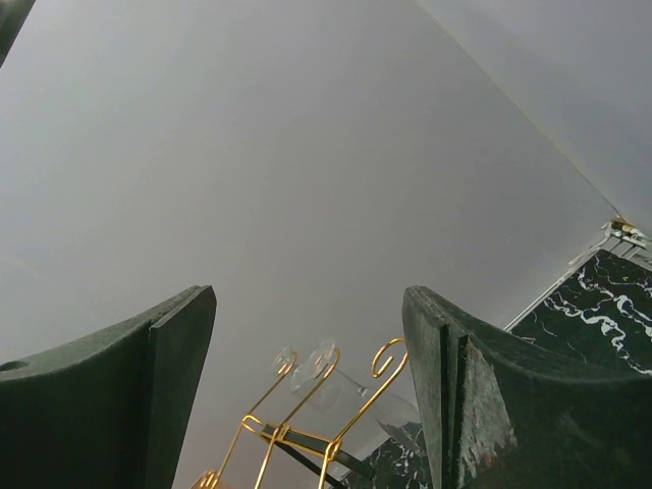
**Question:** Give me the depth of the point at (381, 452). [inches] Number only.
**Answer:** 30.9

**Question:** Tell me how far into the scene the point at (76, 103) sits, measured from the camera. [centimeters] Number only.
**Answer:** 68.1

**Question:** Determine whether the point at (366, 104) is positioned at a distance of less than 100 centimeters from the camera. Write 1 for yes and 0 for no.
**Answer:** 1

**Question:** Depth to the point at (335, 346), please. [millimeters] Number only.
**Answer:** 534

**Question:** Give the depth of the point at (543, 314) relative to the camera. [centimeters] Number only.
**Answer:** 68.4

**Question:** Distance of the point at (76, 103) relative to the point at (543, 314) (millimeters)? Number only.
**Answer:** 880

